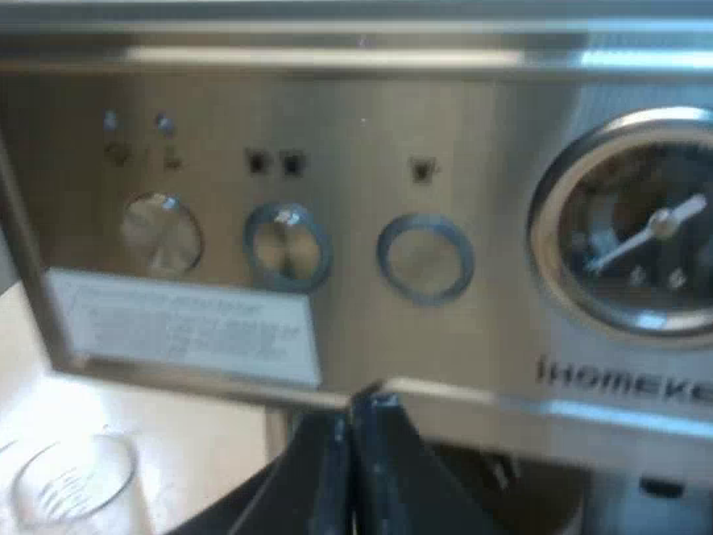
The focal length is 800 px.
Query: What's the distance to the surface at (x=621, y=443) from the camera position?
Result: roughly 16.9 cm
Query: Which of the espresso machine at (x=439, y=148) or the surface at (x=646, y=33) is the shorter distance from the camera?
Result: the surface at (x=646, y=33)
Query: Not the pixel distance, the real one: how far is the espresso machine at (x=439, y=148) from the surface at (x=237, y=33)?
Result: roughly 4.3 cm
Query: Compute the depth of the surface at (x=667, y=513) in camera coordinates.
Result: roughly 30.8 cm
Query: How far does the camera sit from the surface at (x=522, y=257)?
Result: roughly 15.5 cm
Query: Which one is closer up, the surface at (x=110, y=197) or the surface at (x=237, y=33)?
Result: the surface at (x=237, y=33)
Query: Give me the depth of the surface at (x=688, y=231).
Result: roughly 14.4 cm
